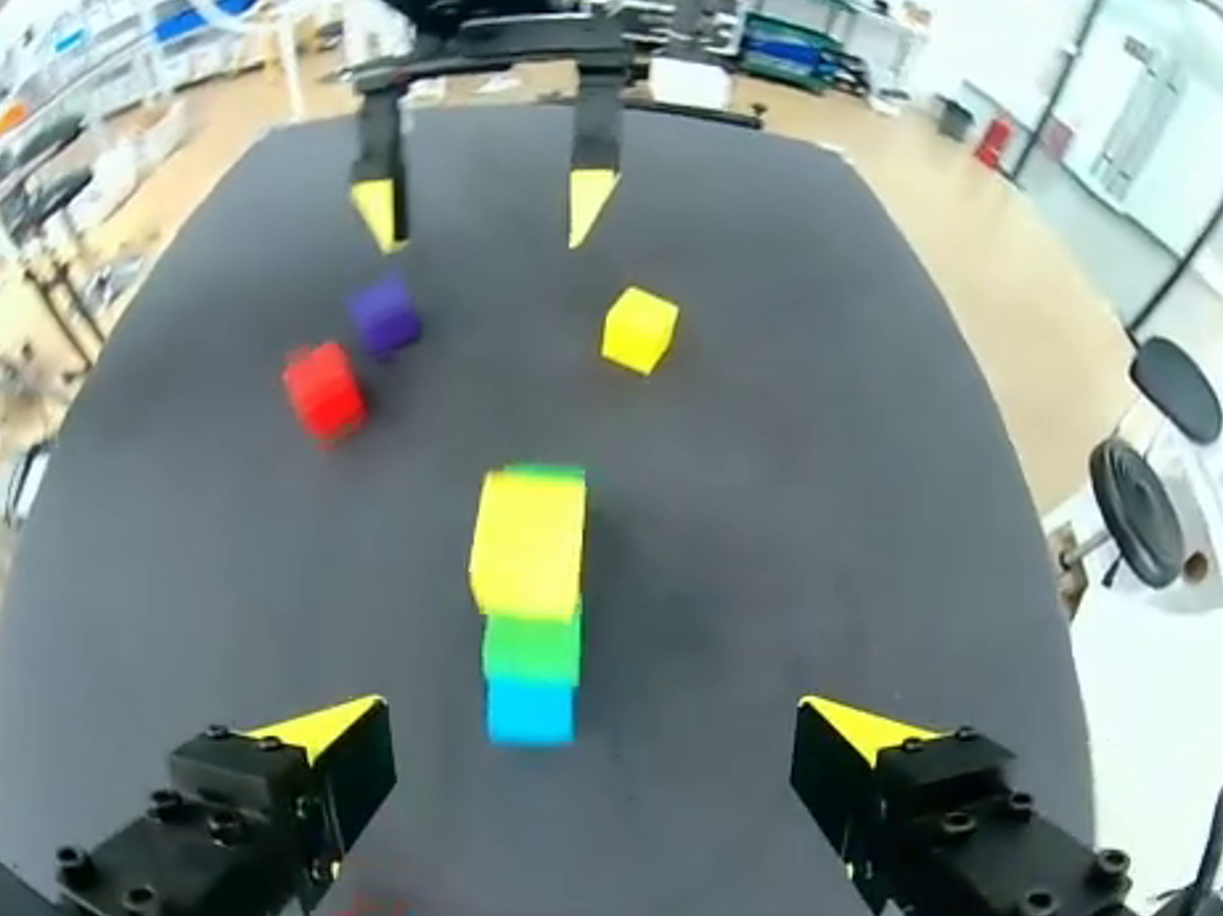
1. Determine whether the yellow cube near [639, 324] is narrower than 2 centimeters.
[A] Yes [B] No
[B] No
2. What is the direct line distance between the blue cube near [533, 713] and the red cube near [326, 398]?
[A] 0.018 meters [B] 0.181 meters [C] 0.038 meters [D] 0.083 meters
[B] 0.181 meters
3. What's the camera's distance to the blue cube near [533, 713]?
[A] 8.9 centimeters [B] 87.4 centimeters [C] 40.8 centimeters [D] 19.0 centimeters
[D] 19.0 centimeters
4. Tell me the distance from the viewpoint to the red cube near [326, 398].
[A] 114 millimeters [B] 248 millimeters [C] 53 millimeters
[B] 248 millimeters
